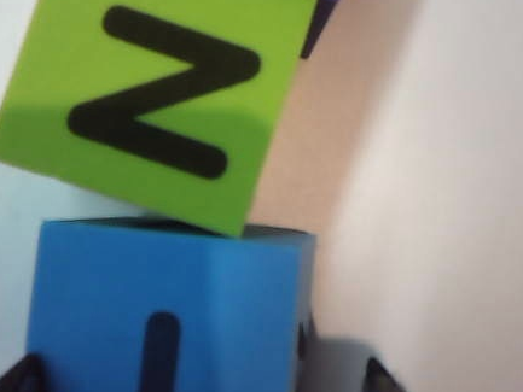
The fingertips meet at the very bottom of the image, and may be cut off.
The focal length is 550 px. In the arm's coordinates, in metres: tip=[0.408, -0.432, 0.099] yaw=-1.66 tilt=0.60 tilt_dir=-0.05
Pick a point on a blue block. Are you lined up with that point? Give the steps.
Blue block: at (167, 333)
Going straight down, the gripper lands at: (202, 373)
Gap right in the image ≈ -0.007 m
Gap up in the image ≈ 0.006 m
Image right, in the arm's axes = (cos(yaw), sin(yaw)) = (cos(-1.66), sin(-1.66)) = (-0.089, -0.996)
Image up, in the arm's axes = (-sin(yaw), cos(yaw)) = (0.996, -0.089)
Move = gap right × image right + gap up × image up = -0.007 × (-0.089, -0.996) + 0.006 × (0.996, -0.089) = (0.007, 0.006) m
New position = tip + move = (0.408, -0.432) + (0.007, 0.006) = (0.415, -0.426) m
Length of the move = √(0.007² + 0.006²) = 0.009 m
Lined up (within 0.02 m)? 0.009 < 0.02, so yes
